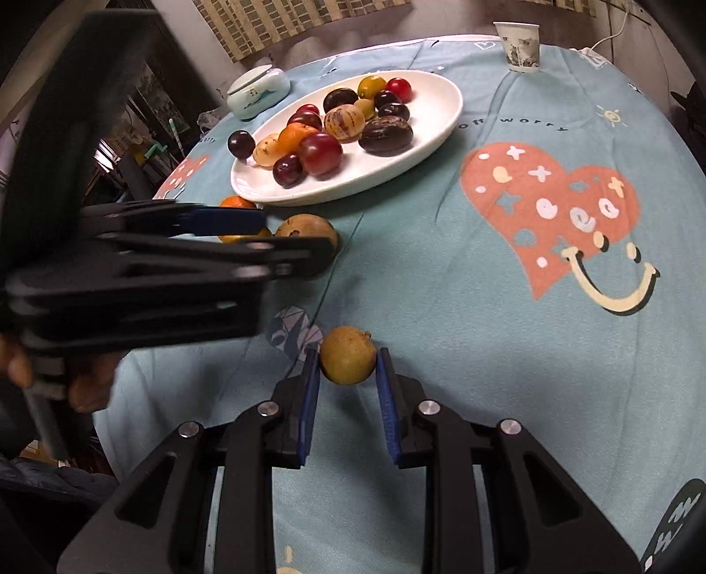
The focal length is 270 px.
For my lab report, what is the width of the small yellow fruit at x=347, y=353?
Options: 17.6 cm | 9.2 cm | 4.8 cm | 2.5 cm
2.5 cm

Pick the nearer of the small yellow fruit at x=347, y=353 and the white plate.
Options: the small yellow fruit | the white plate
the small yellow fruit

